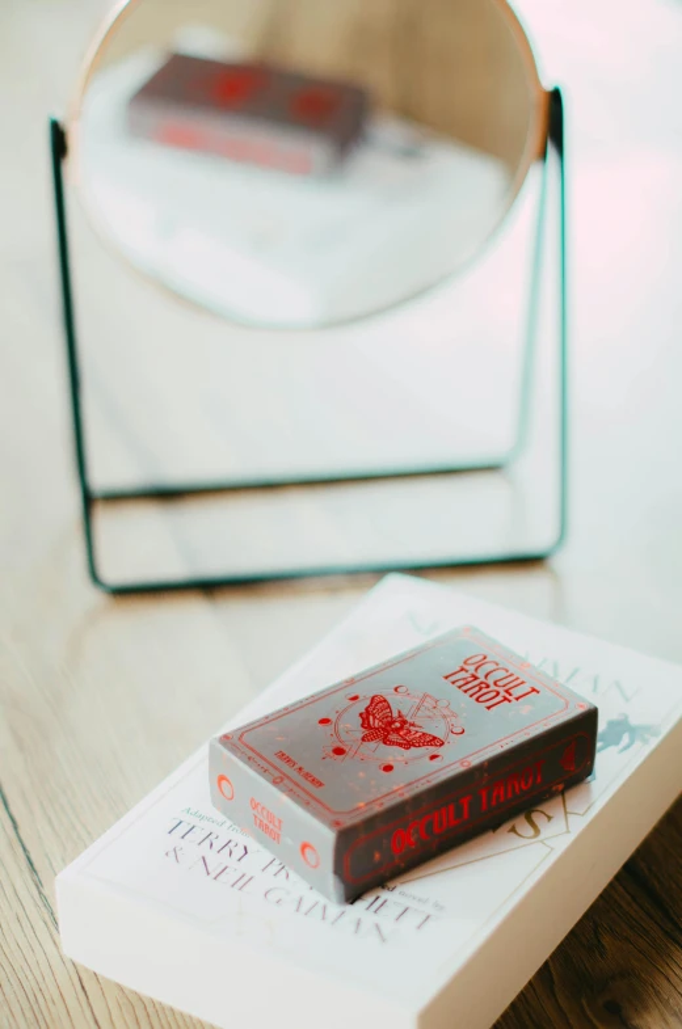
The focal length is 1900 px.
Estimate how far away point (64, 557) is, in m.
0.866
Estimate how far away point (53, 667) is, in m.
0.781
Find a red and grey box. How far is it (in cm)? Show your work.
Position in the image: (401, 760)
Edge pixels: (223, 813), (593, 705)
Apparent size = √((593 − 223)² + (813 − 705)²) = 385 px
Physical size ≈ 12.2 cm
Depth = focal length × physical size ÷ apparent size = 1900 × 12.2 ÷ 385 = 60.2 cm
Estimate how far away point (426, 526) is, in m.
0.889
